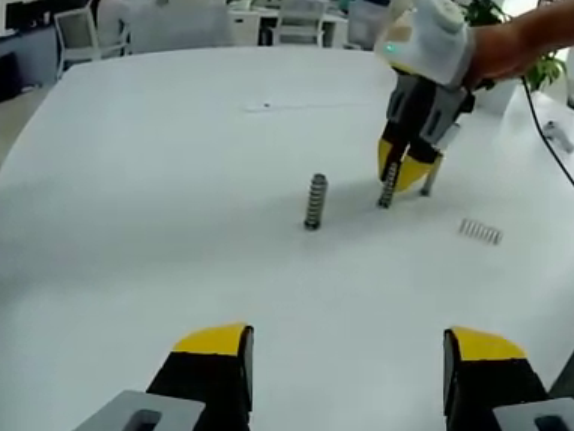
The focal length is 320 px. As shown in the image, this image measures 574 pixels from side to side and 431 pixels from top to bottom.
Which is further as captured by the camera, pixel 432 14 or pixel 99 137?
pixel 99 137

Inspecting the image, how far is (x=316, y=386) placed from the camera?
0.20 m

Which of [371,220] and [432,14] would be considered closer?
[432,14]

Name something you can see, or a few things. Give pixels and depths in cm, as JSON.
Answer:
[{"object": "loose spring", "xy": [483, 232], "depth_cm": 32.4}]

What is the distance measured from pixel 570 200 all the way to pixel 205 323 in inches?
23.61

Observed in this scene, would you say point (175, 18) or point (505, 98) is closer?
point (505, 98)

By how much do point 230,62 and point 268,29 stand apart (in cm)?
234.5

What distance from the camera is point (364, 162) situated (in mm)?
434

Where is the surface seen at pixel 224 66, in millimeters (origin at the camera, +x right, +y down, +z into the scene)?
(-184, -393, 786)

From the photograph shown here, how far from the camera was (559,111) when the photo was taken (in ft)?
3.44

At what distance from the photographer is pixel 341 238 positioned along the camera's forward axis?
312 mm

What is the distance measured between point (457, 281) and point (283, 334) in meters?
0.17

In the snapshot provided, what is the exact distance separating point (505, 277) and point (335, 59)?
955 millimetres

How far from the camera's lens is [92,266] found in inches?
10.01

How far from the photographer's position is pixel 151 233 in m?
0.30

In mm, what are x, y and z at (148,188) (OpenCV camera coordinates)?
(-166, -28, 351)

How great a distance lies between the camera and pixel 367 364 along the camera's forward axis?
208mm

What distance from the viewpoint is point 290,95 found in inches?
25.02
